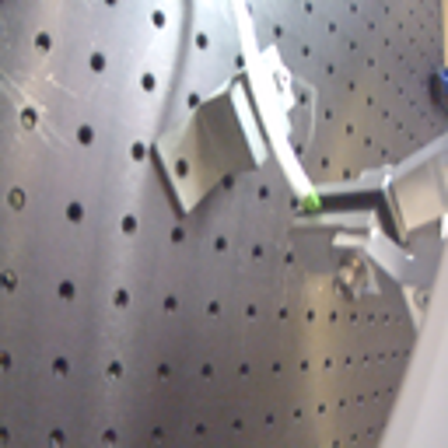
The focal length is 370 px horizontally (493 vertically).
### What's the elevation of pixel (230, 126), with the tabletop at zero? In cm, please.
It's 2.0 centimetres up.

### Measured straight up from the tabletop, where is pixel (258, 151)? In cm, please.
It's 2.9 centimetres up.

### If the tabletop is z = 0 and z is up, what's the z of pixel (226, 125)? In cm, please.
Its height is 1.9 centimetres.

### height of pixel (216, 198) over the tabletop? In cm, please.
Its height is 0.0 centimetres.

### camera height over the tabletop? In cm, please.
It's 15.3 centimetres up.

